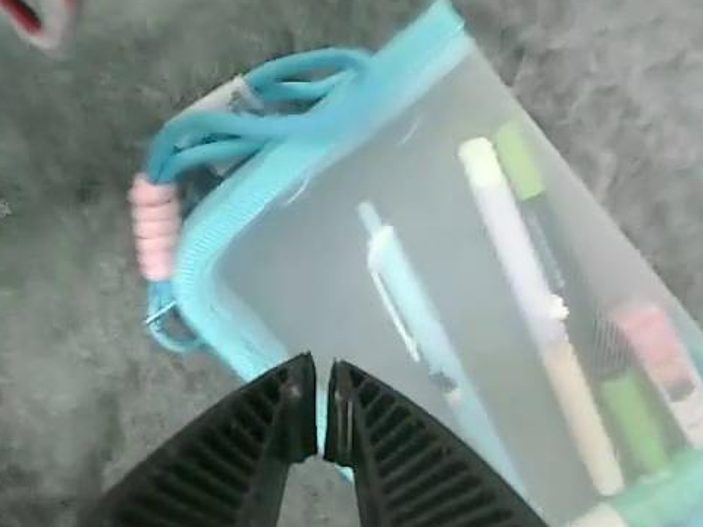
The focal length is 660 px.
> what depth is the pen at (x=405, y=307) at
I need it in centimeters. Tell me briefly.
I'd estimate 22.2 cm.
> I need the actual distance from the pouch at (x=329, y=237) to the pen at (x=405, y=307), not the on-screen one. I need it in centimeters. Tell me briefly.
Best guess: 3.5 cm.
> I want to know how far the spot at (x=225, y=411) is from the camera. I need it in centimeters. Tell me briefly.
Depth: 11.0 cm.
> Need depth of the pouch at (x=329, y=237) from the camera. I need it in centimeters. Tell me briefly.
Depth: 22.7 cm.
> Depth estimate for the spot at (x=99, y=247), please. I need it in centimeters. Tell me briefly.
The camera is 22.4 cm from the spot at (x=99, y=247).
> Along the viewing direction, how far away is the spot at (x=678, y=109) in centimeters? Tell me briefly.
24.4 cm, roughly.
